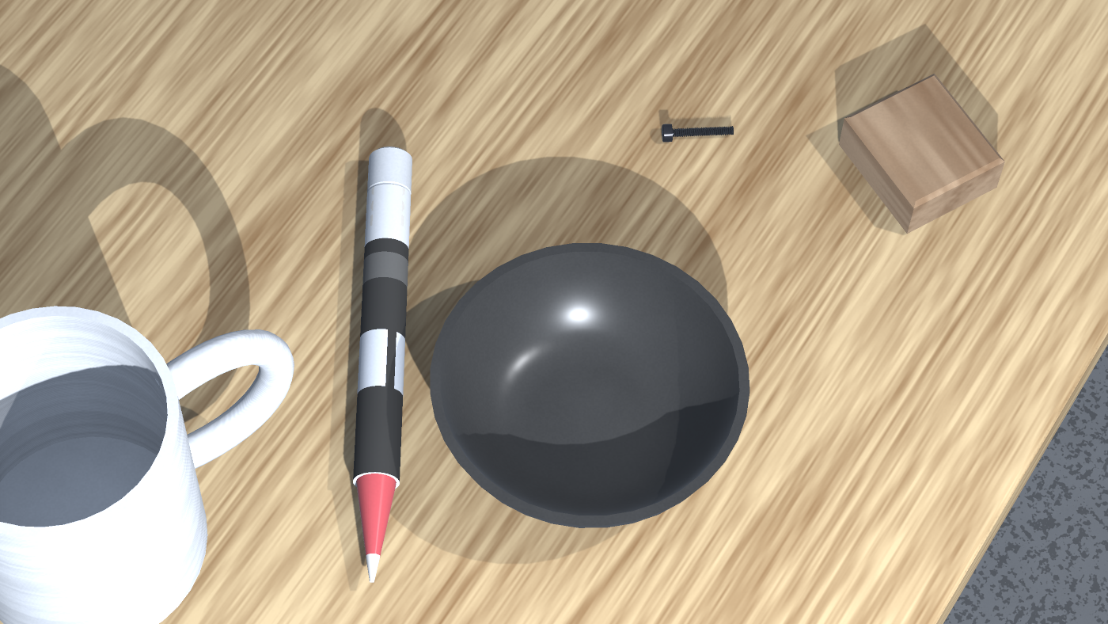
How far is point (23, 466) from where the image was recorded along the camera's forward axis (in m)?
0.747

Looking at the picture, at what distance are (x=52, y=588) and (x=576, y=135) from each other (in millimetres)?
231

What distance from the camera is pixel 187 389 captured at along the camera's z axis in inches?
27.31

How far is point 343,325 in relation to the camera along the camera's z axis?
77.7cm

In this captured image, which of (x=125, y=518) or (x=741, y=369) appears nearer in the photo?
(x=125, y=518)

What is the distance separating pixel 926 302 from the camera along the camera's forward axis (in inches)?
30.89

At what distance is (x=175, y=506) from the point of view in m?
0.690

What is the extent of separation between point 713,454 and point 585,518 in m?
0.044

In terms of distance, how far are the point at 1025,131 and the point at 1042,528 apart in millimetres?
658

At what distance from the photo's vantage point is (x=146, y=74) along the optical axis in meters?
0.821

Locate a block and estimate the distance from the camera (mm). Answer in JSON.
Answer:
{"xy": [920, 153], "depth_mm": 790}

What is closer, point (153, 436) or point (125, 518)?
point (125, 518)

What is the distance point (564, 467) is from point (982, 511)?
12.3 centimetres

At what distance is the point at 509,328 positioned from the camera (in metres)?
0.763

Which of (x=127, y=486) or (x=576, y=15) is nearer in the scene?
(x=127, y=486)

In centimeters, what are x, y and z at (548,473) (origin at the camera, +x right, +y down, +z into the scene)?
(-0.2, 4.7, 74.9)

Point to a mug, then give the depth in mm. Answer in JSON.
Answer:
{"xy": [98, 449], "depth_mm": 750}

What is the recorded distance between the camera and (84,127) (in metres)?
0.810

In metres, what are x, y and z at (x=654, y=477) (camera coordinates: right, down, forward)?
(0.029, 0.048, 0.746)
